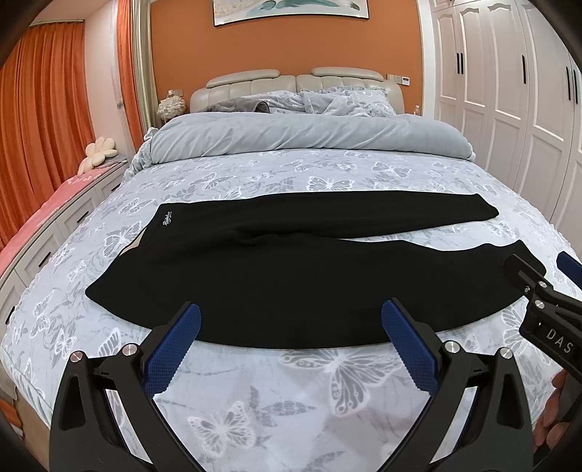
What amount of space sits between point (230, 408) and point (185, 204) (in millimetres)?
474

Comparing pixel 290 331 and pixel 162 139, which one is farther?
pixel 162 139

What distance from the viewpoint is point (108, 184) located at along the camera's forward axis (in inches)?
54.02

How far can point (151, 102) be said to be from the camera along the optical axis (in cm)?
164.1

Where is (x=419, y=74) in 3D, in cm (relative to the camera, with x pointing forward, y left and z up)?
(152.2, -131.1, 163.7)

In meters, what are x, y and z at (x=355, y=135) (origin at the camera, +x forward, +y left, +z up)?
(0.857, -0.280, 0.431)

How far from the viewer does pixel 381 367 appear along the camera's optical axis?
204 millimetres

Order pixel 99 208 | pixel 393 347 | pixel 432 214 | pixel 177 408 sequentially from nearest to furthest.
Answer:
1. pixel 177 408
2. pixel 393 347
3. pixel 432 214
4. pixel 99 208

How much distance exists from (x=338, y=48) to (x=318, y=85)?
528 millimetres

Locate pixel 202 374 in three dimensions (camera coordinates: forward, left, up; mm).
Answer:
(210, 101, -160)

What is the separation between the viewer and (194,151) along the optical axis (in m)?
0.947

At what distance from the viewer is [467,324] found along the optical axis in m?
0.220

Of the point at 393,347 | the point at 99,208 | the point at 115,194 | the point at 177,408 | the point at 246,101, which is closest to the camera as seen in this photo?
the point at 177,408

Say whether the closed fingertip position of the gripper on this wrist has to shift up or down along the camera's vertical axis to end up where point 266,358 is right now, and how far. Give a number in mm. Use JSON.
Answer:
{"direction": "down", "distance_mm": 106}

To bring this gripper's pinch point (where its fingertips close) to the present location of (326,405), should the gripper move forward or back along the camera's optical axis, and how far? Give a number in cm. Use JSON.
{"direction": "forward", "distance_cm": 4.8}

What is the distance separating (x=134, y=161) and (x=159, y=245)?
2.872ft

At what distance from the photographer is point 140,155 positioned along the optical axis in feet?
3.011

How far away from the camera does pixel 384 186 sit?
56.6 cm

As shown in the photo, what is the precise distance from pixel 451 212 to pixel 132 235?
30.39 inches

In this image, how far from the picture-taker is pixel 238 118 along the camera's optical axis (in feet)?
3.219

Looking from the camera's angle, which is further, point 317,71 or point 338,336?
point 317,71

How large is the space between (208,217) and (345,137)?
69.1 centimetres

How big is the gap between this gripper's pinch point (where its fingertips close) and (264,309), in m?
0.160

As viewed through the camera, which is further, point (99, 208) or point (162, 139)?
point (162, 139)

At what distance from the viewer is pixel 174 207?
519 millimetres

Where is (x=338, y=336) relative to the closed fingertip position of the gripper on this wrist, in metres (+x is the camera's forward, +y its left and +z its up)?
(0.112, -0.058, -0.083)

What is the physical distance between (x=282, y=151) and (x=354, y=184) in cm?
43.2
